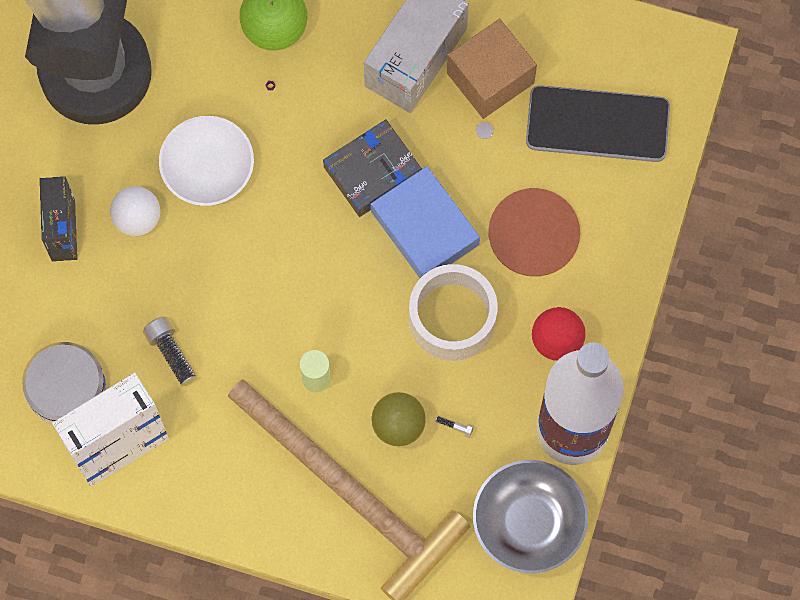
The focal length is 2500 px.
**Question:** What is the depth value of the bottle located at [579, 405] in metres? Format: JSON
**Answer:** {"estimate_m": 2.43}

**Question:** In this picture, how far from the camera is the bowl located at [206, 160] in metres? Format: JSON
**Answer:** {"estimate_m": 2.72}

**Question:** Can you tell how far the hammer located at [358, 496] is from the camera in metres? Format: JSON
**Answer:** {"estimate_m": 2.60}

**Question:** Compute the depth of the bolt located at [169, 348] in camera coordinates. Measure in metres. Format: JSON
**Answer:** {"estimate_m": 2.64}

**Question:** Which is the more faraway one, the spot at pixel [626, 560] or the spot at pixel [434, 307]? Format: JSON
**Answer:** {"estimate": "spot at pixel [626, 560]"}

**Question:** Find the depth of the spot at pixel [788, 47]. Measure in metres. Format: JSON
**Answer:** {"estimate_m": 3.72}

